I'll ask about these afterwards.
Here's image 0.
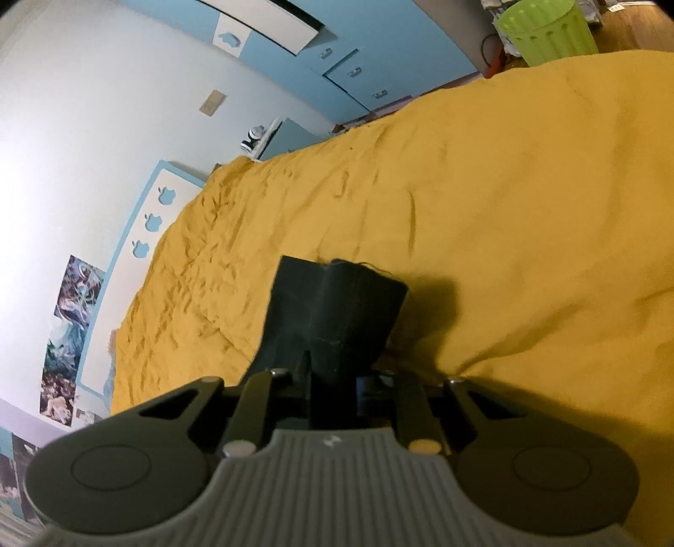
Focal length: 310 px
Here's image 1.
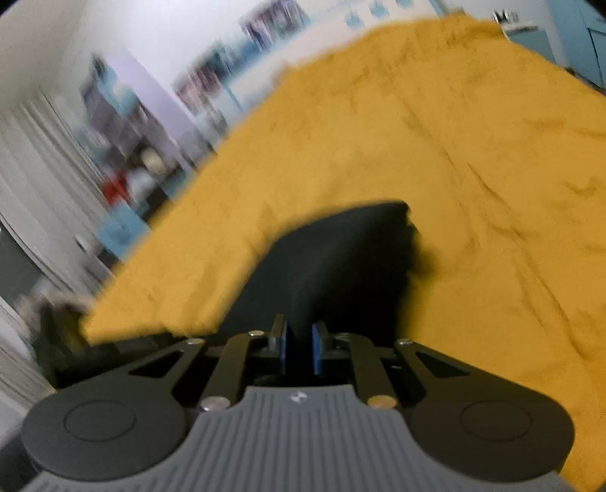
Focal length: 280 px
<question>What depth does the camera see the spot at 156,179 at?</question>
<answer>220.6 centimetres</answer>
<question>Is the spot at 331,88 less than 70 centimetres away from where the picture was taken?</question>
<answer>no</answer>
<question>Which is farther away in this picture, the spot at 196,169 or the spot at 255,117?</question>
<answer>the spot at 196,169</answer>
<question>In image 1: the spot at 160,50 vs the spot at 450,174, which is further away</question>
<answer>the spot at 160,50</answer>
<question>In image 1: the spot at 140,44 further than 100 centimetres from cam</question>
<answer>yes</answer>
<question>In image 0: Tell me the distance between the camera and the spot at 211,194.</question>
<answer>114.5 centimetres</answer>
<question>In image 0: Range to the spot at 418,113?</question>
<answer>23.5 centimetres</answer>
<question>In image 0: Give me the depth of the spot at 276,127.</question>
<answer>143.5 centimetres</answer>
